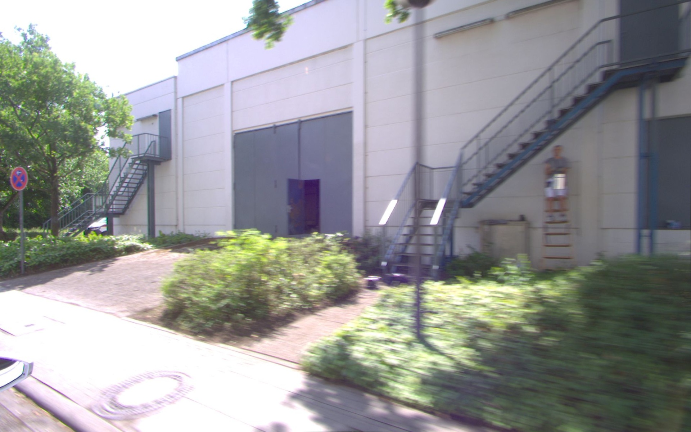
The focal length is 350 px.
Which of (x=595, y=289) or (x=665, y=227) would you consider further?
(x=665, y=227)

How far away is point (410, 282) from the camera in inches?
293

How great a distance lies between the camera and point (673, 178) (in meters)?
7.40

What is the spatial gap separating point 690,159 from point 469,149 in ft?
14.4

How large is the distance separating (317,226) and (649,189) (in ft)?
33.7

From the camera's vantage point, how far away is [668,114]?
7.30 metres

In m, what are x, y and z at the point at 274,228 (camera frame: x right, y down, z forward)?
(-2.73, 0.22, 13.56)

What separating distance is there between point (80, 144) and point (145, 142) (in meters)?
7.14

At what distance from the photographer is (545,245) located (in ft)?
26.4

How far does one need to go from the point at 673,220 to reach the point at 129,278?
11.8 metres

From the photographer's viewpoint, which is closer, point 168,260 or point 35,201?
point 168,260

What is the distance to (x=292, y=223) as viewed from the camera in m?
12.2

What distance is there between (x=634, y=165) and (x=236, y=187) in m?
12.9

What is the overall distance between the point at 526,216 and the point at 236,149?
36.3ft

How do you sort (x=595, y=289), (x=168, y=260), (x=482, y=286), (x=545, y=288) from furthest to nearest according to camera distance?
(x=168, y=260)
(x=482, y=286)
(x=545, y=288)
(x=595, y=289)

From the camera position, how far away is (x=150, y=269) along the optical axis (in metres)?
8.75

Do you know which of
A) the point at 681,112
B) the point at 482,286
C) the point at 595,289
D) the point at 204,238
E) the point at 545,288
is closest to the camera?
the point at 595,289

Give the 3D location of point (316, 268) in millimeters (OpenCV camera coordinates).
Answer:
(-538, 798, 6362)

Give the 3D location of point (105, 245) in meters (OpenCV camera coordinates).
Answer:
(-7.58, 0.71, 11.16)

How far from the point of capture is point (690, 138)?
7251mm

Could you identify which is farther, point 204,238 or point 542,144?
point 204,238

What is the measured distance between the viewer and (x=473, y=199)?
8.30 m

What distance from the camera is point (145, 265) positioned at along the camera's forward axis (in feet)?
30.8
